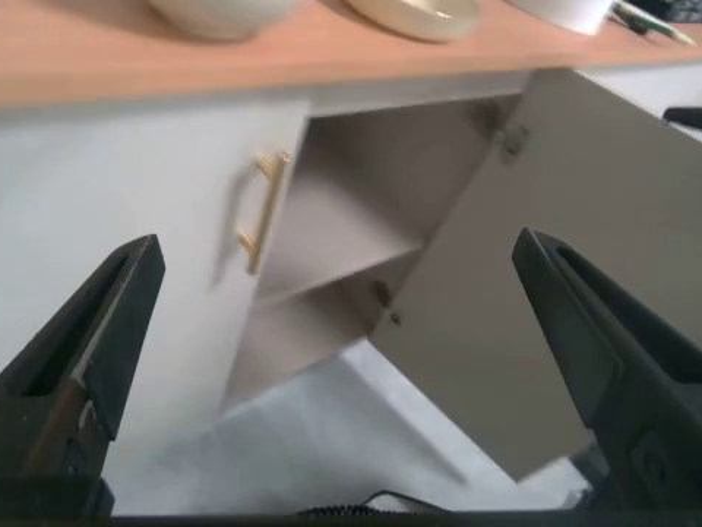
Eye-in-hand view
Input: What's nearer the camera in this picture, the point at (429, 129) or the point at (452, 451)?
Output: The point at (429, 129)
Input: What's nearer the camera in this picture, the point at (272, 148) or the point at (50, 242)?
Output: The point at (50, 242)
